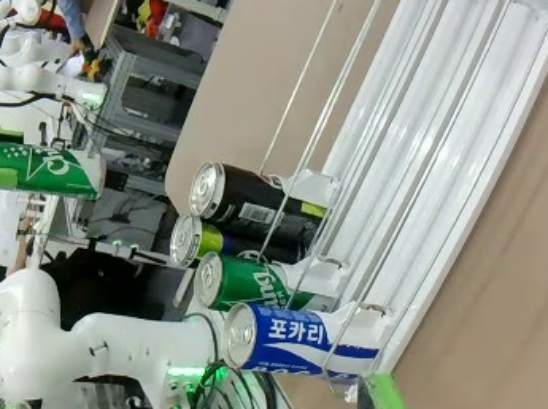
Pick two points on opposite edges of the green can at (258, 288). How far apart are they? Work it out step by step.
True size ~ 13.8 cm
Endpoints: (195, 278), (334, 302)
Size in the image = sqrt((334 - 195)**2 + (302 - 278)**2) = 141 px
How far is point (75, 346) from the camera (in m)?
0.920
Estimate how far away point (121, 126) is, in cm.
250.7
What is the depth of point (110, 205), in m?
3.431
